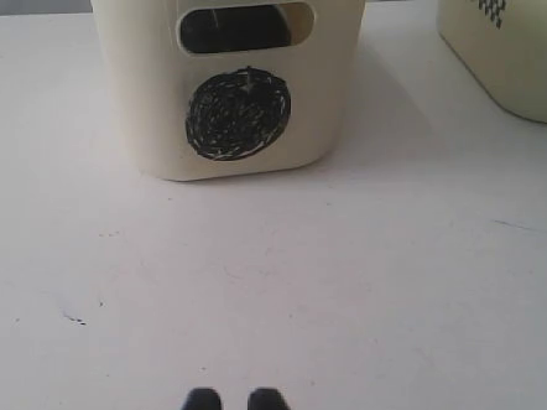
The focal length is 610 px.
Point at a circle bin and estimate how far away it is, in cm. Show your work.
Location: (229, 87)
Edge pixels: (114, 90), (345, 90)
Span in the image = 345 - 114 = 231 px
Real span ≈ 14.5 cm
Distance = focal length · real span / span in the image = 610 · 14.5 / 231 = 38.3 cm
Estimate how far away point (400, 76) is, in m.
0.540
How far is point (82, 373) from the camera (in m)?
0.292
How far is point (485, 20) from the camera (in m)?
0.496
